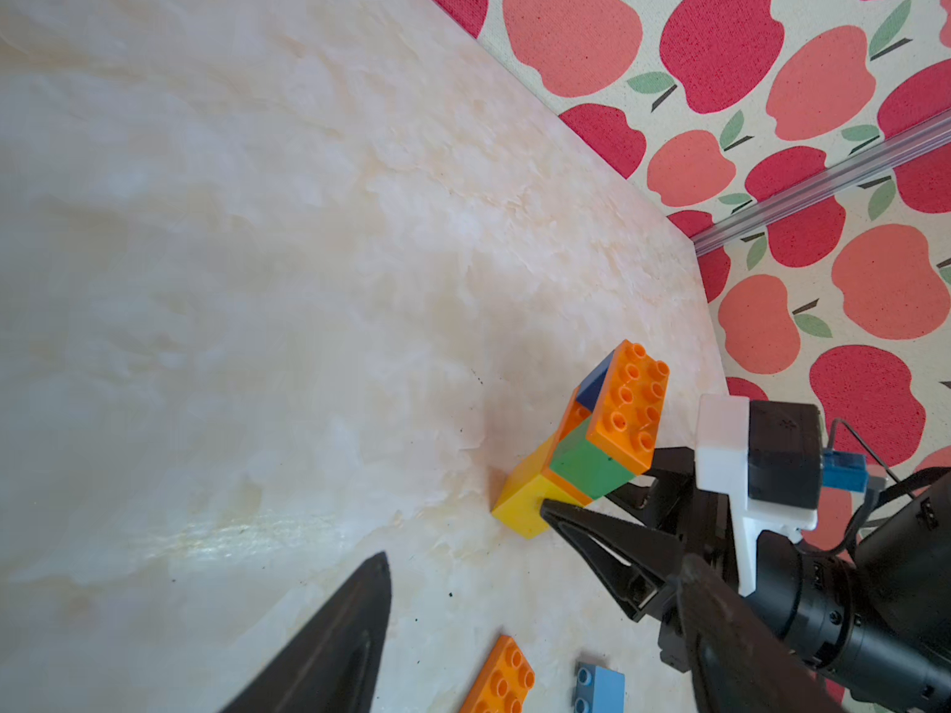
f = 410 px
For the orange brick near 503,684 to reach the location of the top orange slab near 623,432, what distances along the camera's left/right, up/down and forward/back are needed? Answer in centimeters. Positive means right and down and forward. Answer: (+5.6, -15.3, -6.5)
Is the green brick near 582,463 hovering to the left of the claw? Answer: No
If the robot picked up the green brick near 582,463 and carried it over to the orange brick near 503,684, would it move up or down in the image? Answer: down
